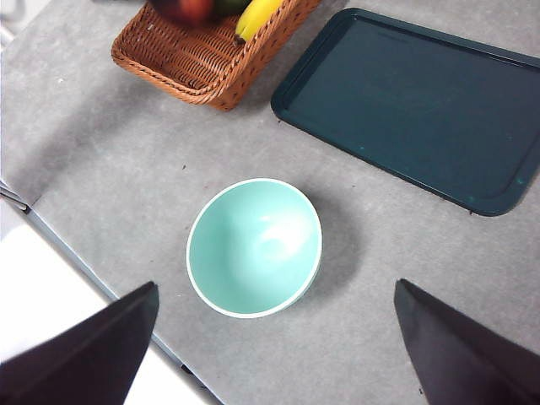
Q1. How much more must the gripper move forward for its fingers to be level with the dark tray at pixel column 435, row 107?
A1. 10.8 inches

Q2. Say whether the arm needs to shift left or right to align with the teal bowl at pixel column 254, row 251.
A2. left

Q3. Report the horizontal and vertical correction that brings the gripper in line with the dark tray.
A3. 6.1 inches to the right, 0.9 inches up

Q4. Range to the teal bowl?
A4. 14.7 inches

